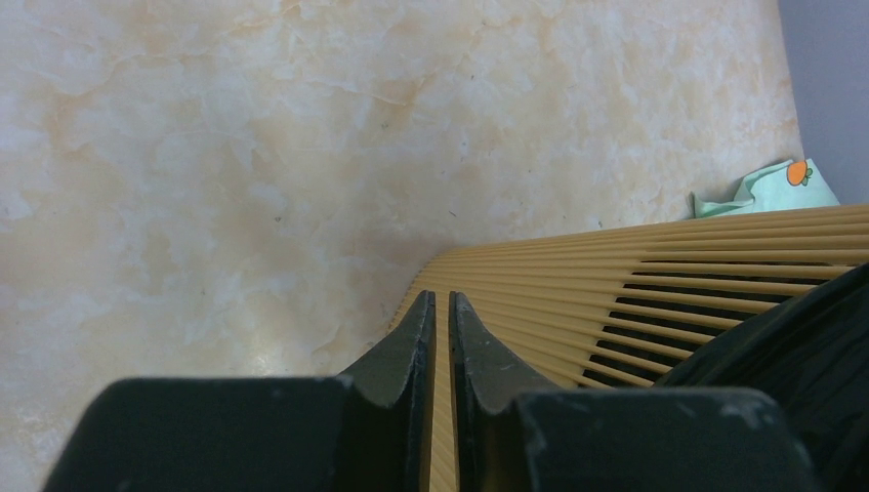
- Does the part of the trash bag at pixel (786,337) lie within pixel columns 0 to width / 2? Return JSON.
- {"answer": "no"}
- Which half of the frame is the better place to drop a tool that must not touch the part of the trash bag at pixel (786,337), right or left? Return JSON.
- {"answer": "left"}
